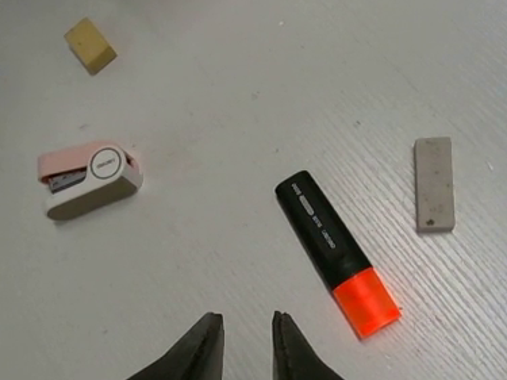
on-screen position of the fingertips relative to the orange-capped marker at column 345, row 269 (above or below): below
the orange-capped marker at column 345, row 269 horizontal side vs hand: right
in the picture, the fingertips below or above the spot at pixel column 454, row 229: below
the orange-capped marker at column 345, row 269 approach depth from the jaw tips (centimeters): 10.7
